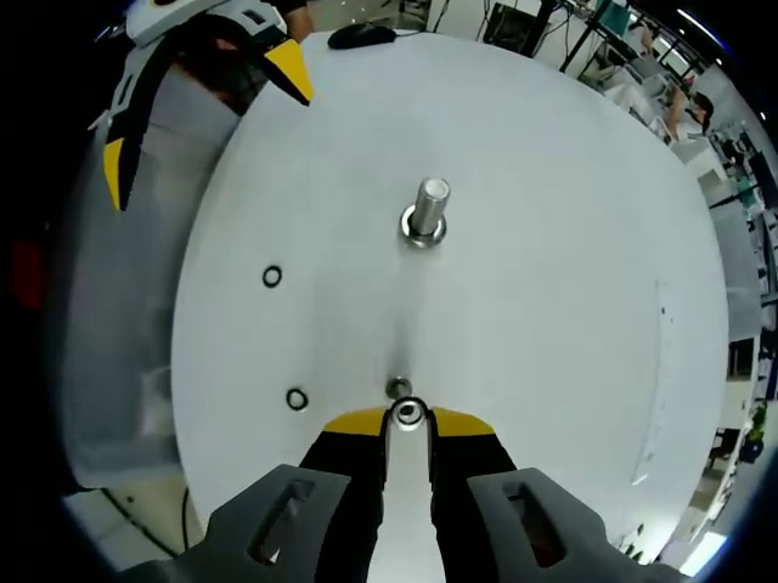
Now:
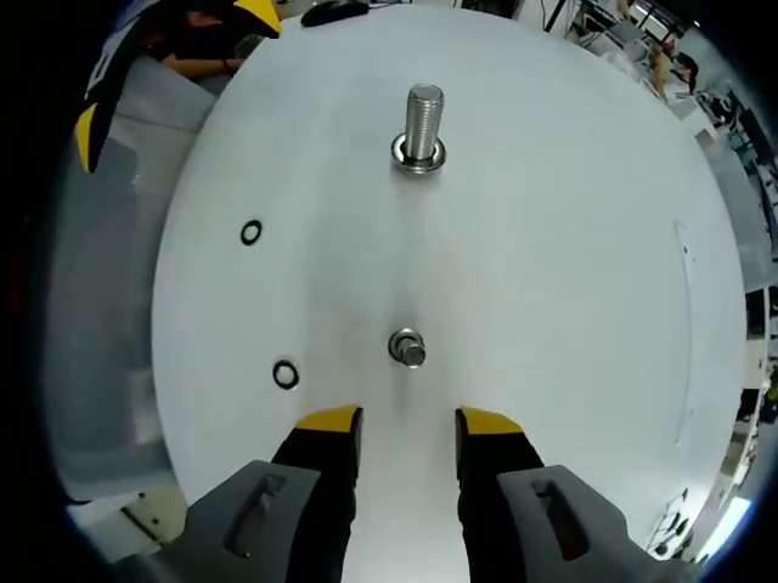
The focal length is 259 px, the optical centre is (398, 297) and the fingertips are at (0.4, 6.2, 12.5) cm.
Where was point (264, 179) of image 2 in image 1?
[283, 225]
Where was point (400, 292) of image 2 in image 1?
[398, 344]
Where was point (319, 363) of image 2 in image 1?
[324, 393]
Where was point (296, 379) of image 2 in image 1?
[305, 403]
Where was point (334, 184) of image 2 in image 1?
[347, 243]
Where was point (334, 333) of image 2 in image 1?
[340, 371]
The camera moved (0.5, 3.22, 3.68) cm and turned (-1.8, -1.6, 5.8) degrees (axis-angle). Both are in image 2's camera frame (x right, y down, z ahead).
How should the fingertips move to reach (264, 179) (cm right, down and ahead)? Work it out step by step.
In image 1: (283, 225)
Lens distortion: too large to triangulate
Depth ≈ 16.2 cm
Right of the camera ≈ -10.1 cm
Down from the camera ≈ -9.0 cm
Offset = (right, down, depth) − fingertips = (-10.1, -9.0, 16.2) − (0.4, 6.2, 12.5) = (-10.5, -15.2, 3.7) cm
If I closed now, would that point be between the fingertips? no
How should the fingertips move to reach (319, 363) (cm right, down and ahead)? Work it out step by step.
In image 1: (324, 393)
Lens distortion: too large to triangulate
Depth ≈ 14.4 cm
Right of the camera ≈ -4.7 cm
Down from the camera ≈ 3.9 cm
Offset = (right, down, depth) − fingertips = (-4.7, 3.9, 14.4) − (0.4, 6.2, 12.5) = (-5.1, -2.3, 1.9) cm
If I closed now, would that point be between the fingertips? no
